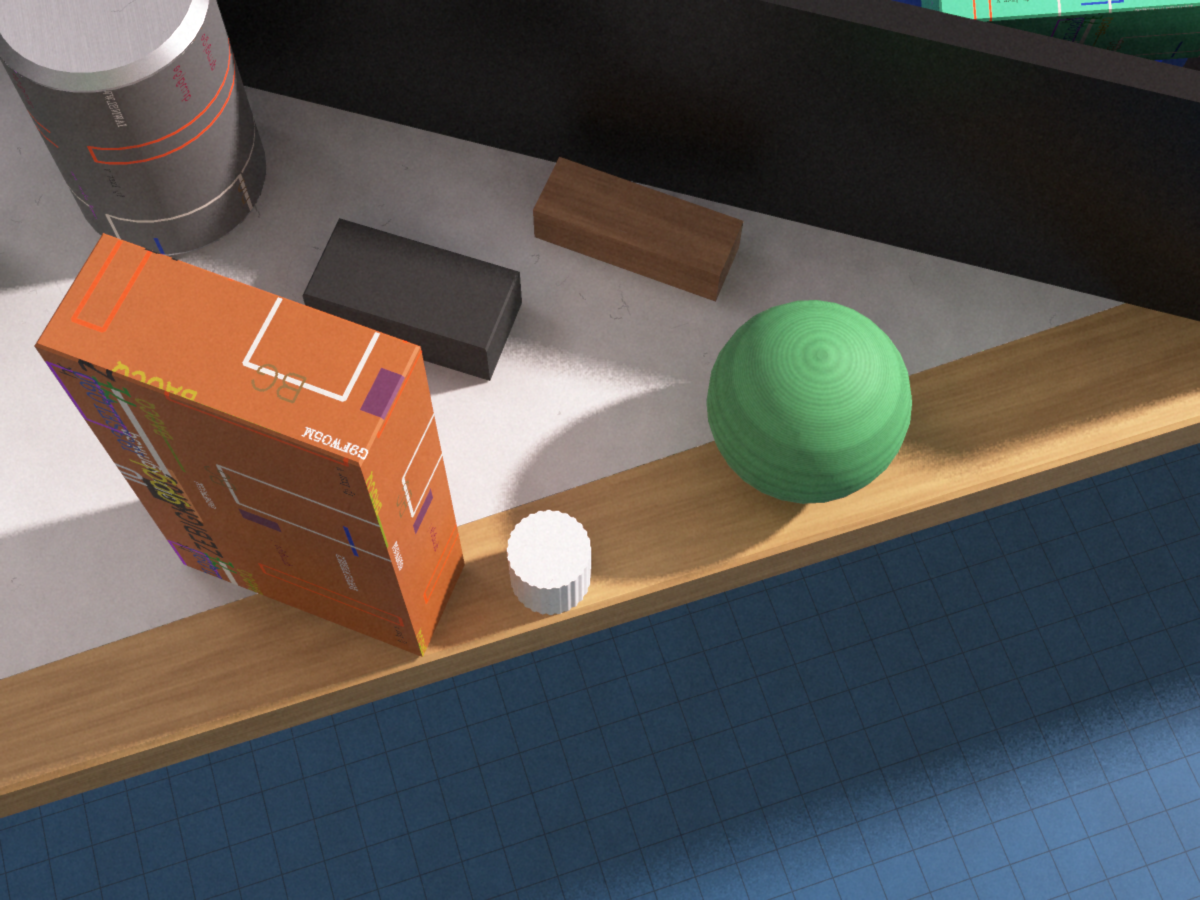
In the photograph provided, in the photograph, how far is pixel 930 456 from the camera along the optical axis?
57.2 centimetres

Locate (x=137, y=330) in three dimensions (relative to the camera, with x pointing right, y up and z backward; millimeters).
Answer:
(-119, 31, -402)

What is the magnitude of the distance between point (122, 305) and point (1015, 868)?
1028 millimetres

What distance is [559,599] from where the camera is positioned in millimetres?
532

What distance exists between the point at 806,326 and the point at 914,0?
0.554 feet

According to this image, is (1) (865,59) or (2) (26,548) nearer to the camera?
(1) (865,59)

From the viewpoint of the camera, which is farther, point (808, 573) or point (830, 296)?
point (808, 573)

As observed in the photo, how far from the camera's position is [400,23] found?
56.9 cm

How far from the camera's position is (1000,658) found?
51.97 inches

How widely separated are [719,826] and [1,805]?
0.809 meters

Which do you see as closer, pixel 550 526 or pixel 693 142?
pixel 550 526

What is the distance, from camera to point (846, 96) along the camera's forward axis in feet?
1.757

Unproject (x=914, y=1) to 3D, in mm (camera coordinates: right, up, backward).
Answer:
(121, 173, -606)

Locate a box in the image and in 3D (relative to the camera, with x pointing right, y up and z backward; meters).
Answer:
(418, 295), at (-0.066, 0.056, -0.569)

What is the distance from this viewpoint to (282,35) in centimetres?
59.7

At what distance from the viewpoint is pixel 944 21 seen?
502 mm

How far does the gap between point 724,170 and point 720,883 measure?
0.790 m

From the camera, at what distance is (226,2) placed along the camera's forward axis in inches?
23.14

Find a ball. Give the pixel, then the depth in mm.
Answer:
(809,401), 506 mm
